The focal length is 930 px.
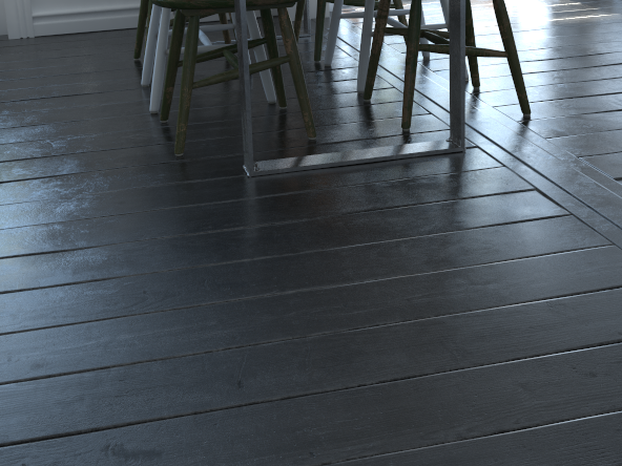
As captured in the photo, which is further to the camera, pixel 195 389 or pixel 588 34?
pixel 588 34

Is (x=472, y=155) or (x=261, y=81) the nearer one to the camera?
(x=472, y=155)

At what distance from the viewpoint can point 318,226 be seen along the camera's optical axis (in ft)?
7.06

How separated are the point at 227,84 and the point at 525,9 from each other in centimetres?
186

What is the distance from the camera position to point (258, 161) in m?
2.58

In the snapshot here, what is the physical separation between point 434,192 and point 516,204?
0.20 meters

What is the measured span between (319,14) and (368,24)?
51 centimetres

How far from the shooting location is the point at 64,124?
2978 mm

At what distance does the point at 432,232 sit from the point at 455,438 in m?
0.74

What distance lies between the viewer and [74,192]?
7.92 feet

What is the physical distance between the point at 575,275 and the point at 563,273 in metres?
0.02

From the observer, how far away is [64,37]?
4346 millimetres

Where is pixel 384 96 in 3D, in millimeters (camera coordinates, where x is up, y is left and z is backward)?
(467, -251, -3151)

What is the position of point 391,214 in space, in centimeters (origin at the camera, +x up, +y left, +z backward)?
(4, -19, -220)

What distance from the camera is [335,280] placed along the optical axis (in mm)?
1897

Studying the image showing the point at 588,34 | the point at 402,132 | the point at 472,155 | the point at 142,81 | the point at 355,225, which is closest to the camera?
the point at 355,225

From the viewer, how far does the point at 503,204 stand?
224cm

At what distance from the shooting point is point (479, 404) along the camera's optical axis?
1.50 metres

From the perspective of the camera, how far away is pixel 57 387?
5.16ft

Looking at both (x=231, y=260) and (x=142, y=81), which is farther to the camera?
(x=142, y=81)

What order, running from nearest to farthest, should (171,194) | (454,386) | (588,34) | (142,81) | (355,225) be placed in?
(454,386)
(355,225)
(171,194)
(142,81)
(588,34)

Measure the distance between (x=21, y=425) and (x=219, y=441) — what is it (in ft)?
1.03

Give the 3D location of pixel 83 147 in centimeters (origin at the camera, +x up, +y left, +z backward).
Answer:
(25, 68, -275)
